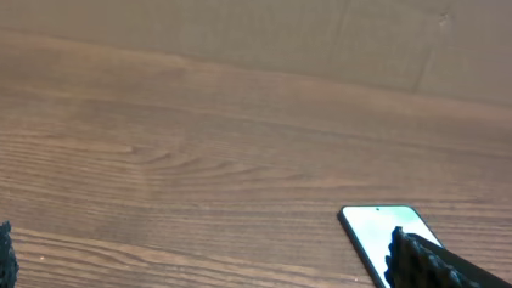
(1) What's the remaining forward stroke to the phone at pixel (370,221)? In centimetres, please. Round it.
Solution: 19 cm.
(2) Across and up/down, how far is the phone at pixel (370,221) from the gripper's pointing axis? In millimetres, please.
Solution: Right: 144 mm; down: 167 mm.
